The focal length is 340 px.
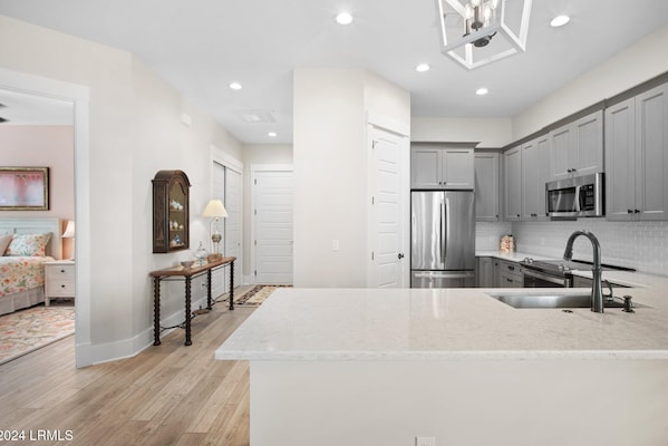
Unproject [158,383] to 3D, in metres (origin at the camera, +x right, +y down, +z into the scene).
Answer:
(-1.42, 1.30, 2.78)

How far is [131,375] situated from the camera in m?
2.91

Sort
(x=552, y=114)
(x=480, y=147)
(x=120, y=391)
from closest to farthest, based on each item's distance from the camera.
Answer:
(x=120, y=391) < (x=552, y=114) < (x=480, y=147)

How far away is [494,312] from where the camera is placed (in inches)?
59.4

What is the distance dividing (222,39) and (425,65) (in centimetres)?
194

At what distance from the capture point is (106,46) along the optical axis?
10.2ft

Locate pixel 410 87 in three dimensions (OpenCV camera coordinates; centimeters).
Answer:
(91, -160, 390)

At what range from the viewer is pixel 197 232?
4.79 metres

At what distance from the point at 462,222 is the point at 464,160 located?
89 centimetres

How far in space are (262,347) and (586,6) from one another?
10.4 ft

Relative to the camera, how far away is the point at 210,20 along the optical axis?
2673mm

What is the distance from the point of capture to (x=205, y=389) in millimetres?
2673

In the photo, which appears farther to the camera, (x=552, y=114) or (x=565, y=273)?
(x=552, y=114)

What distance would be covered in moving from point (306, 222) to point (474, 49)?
2312 millimetres

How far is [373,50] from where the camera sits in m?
3.08

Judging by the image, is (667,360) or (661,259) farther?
(661,259)

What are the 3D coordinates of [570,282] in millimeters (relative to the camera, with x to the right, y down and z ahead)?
(2163, 544, 3021)

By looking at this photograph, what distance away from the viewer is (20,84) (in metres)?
2.78

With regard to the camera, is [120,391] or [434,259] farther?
[434,259]

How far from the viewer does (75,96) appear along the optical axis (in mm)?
2992

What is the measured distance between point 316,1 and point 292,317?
223 cm

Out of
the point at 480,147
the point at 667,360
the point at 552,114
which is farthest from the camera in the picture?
the point at 480,147

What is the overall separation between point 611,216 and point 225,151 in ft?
17.7
